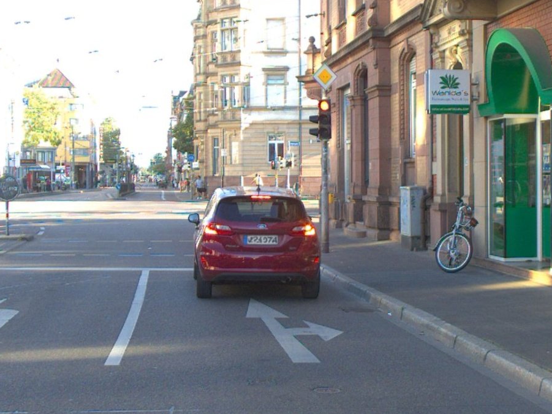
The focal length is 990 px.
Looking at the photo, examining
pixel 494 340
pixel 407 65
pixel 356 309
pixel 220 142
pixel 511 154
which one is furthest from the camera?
pixel 220 142

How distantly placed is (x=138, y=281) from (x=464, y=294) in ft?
17.1

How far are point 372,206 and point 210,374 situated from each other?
16125mm

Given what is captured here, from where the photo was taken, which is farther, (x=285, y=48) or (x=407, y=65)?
(x=285, y=48)

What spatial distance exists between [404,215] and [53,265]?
7.34 metres

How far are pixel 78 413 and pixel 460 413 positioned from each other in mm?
2585

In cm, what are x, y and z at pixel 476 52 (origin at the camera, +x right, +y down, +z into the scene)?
(345, -254, 1694)

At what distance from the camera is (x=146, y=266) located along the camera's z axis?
1803cm

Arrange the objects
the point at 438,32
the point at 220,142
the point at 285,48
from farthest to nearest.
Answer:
the point at 220,142 → the point at 285,48 → the point at 438,32

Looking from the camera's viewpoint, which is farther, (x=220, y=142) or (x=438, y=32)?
(x=220, y=142)

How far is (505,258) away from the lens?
15778mm

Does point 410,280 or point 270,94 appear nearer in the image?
point 410,280

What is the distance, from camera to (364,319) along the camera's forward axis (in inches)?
447

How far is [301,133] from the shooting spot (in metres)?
71.5

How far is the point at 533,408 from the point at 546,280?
7304 millimetres

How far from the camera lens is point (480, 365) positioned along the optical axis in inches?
340

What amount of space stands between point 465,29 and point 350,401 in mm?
11460

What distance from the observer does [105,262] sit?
61.1ft

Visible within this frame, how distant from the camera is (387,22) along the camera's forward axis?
76.9 feet

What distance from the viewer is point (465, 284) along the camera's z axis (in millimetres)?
13996

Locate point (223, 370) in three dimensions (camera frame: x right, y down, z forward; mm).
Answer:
(-433, 1281, 8168)

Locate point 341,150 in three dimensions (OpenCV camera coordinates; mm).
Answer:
(1917, -1566, 28843)

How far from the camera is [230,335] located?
10.1 metres
